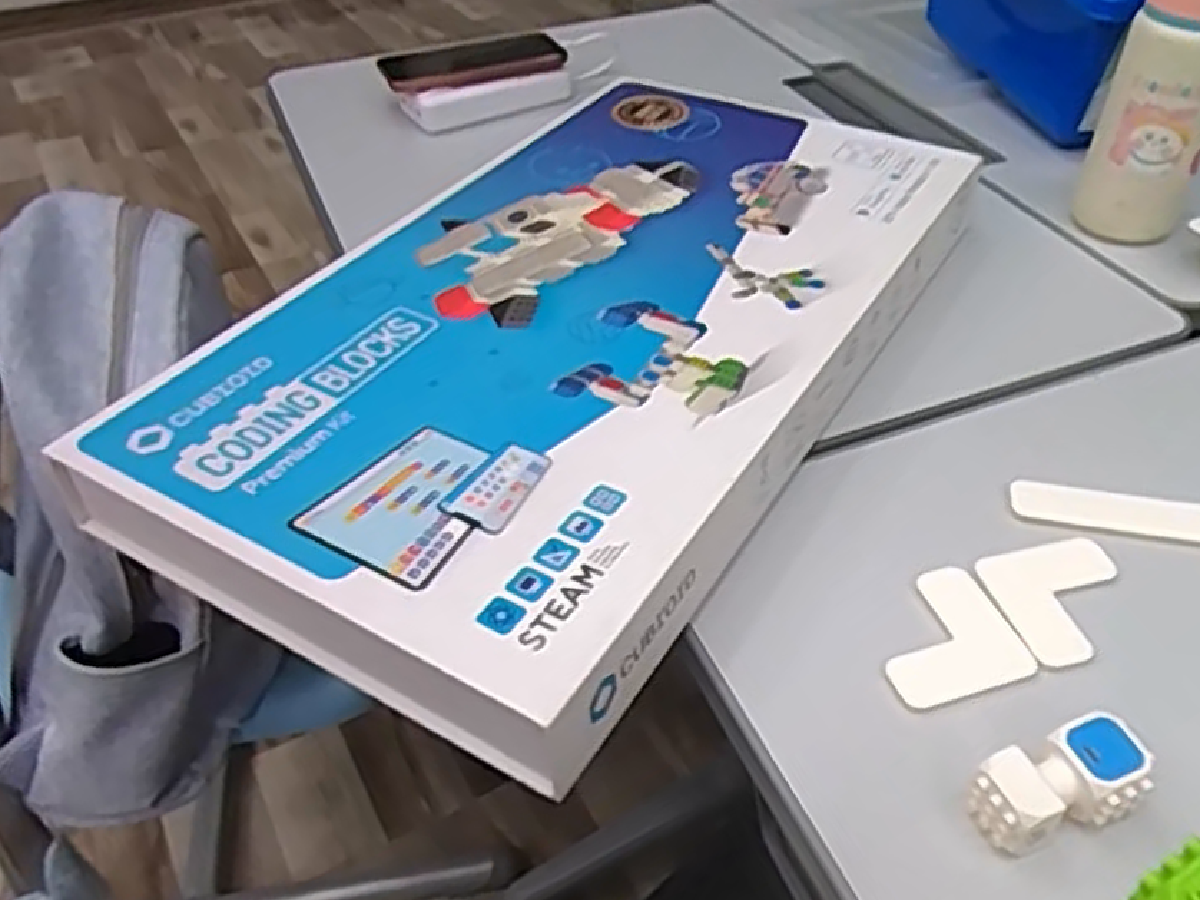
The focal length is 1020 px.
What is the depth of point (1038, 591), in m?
0.493
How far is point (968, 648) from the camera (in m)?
0.473
